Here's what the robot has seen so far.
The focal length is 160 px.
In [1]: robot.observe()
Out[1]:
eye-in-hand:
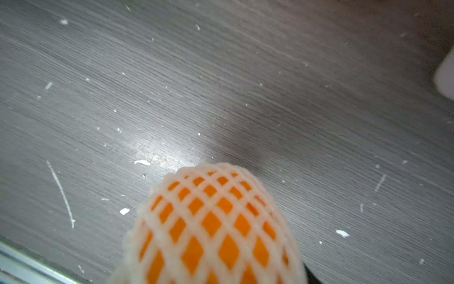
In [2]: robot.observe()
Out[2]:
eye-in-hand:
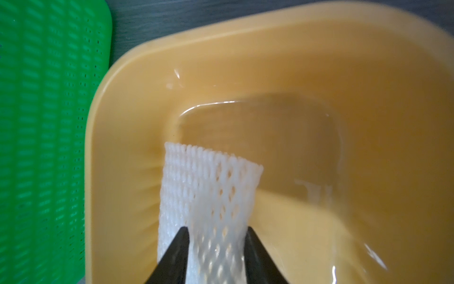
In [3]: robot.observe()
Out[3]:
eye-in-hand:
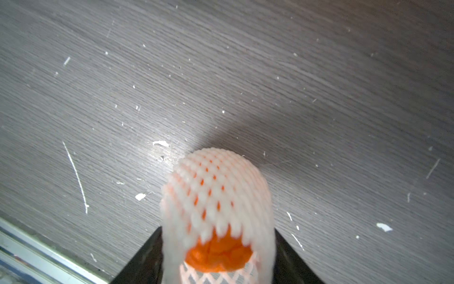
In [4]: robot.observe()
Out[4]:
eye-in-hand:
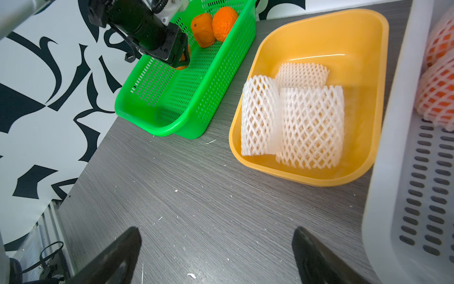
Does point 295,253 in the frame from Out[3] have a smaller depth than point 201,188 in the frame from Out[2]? yes
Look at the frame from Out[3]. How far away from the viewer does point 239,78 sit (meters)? 0.128
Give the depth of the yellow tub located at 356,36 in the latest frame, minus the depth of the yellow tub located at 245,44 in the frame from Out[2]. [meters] 0.171
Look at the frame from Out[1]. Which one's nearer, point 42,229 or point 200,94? point 200,94
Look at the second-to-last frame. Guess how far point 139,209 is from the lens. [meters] 0.169
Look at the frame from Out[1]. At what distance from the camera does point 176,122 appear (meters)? 0.150
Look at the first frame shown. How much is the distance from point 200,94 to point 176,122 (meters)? 0.033
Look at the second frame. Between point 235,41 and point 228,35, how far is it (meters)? 0.004
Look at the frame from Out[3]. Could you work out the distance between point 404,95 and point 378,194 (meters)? 0.074
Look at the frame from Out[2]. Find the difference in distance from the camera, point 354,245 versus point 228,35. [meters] 0.033
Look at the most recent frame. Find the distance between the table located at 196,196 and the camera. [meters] 0.297
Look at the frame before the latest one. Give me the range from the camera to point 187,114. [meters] 0.140
